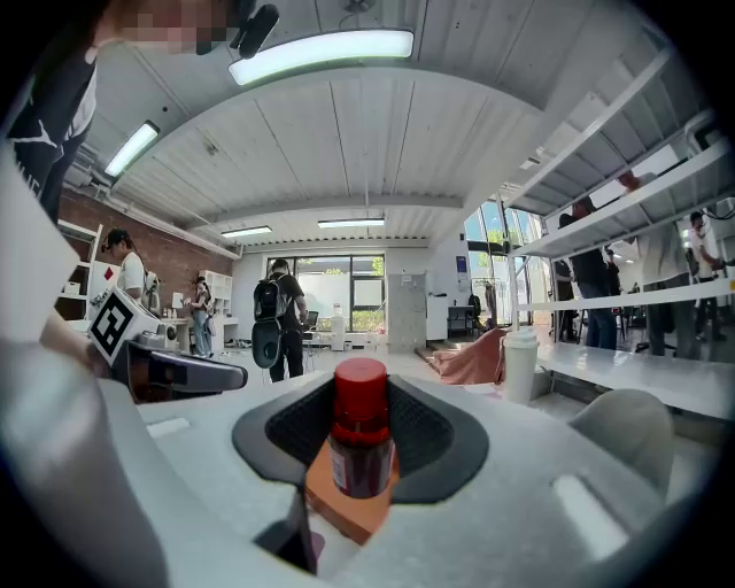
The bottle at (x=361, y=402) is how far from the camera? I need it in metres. 0.08 metres
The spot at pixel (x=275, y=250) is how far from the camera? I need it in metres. 4.52 metres
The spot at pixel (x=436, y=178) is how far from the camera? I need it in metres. 2.19 metres
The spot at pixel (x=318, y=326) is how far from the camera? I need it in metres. 4.37 metres
